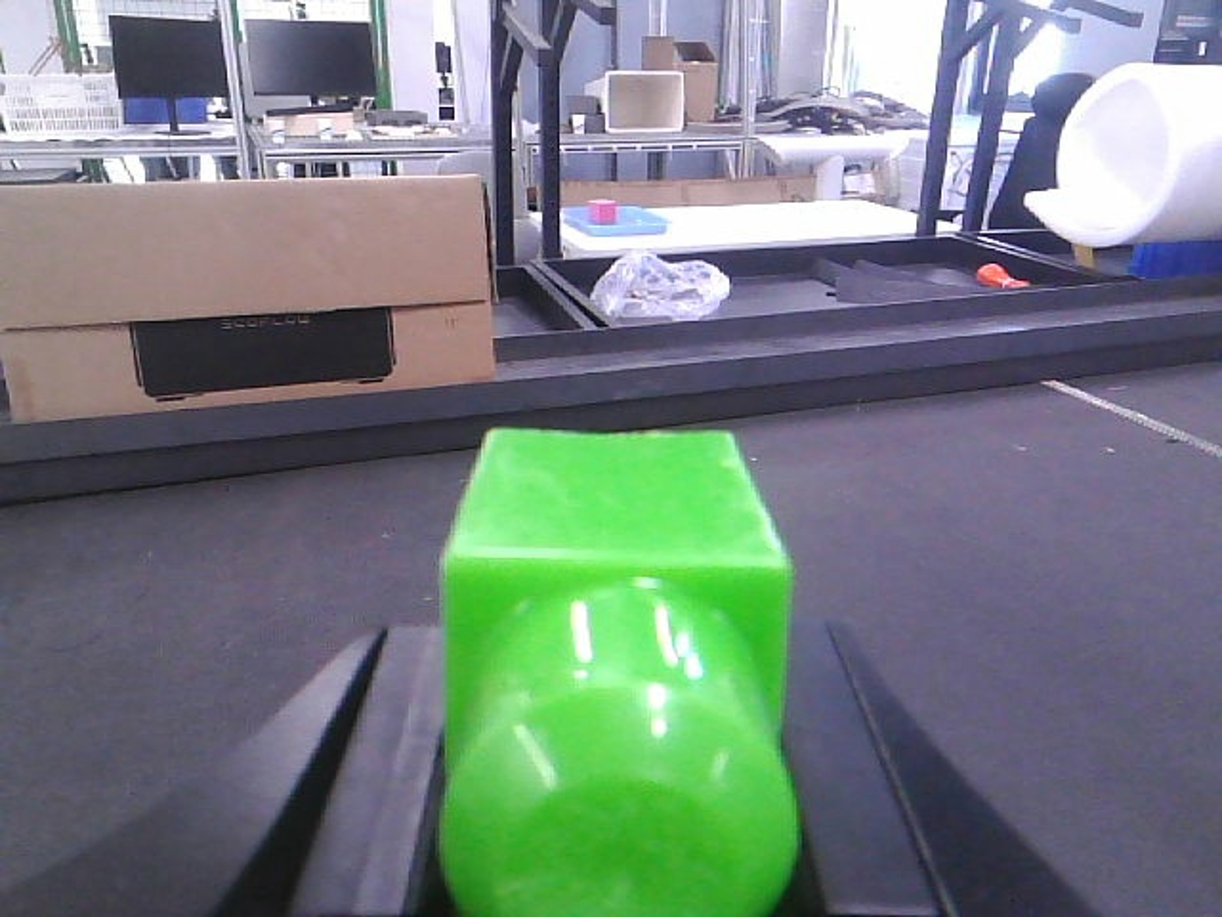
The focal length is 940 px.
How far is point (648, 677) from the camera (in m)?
0.082
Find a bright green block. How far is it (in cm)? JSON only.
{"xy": [617, 572], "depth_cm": 9.1}
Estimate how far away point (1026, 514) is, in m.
0.892
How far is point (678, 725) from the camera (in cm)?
8.0
